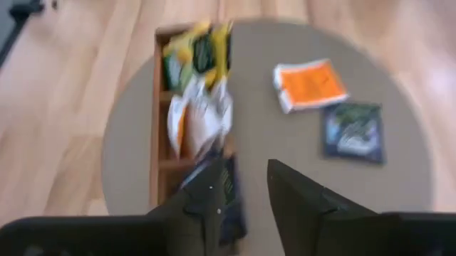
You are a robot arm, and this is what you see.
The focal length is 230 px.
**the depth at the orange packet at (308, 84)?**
28.9 cm.

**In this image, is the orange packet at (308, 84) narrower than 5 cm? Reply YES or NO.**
NO.

